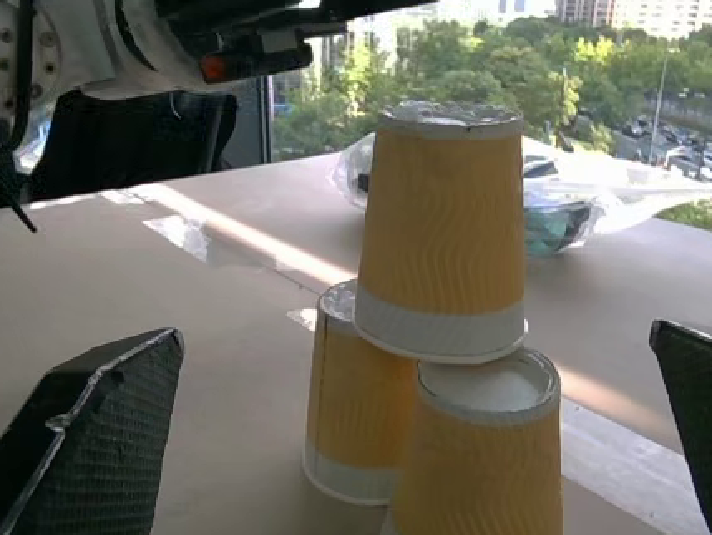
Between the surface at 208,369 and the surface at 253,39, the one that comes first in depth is the surface at 253,39.
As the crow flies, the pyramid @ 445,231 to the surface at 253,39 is 11 cm.
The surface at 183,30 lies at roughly 23 cm from the camera.
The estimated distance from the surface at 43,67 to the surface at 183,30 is 9 cm.
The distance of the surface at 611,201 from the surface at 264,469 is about 39 cm.
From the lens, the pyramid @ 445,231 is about 22 cm away.
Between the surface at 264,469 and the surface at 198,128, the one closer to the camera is the surface at 264,469.
